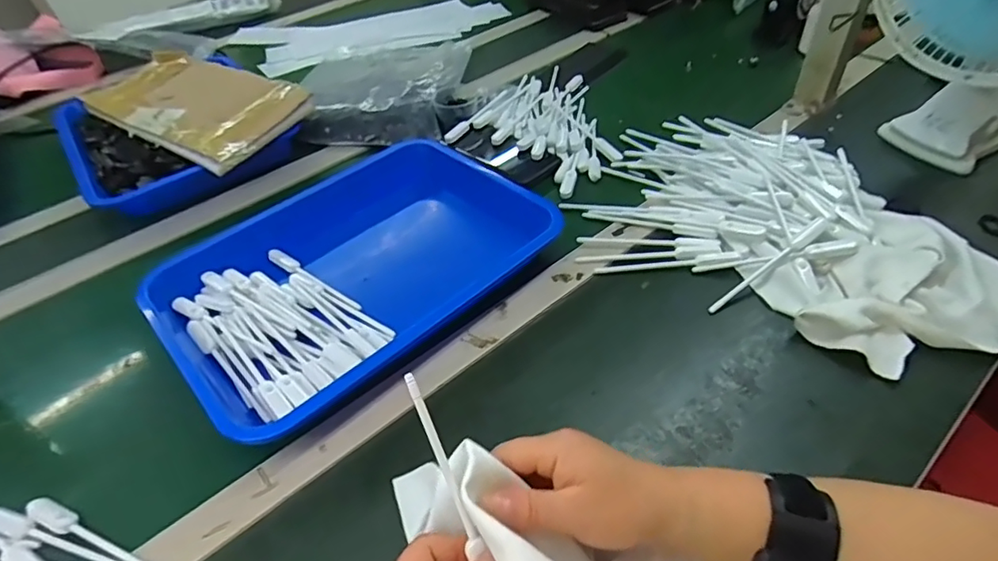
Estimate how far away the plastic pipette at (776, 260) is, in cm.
51.8
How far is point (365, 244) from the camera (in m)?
0.550
